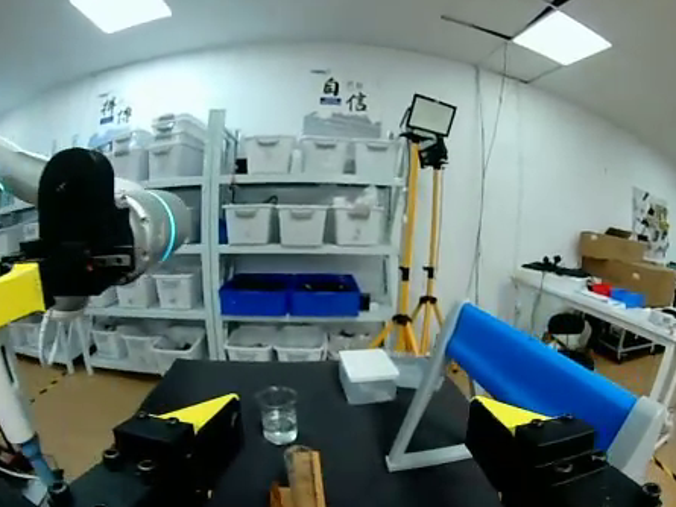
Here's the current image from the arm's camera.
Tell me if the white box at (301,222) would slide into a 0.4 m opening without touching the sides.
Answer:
yes
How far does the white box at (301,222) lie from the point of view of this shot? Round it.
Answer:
approximately 1.7 m
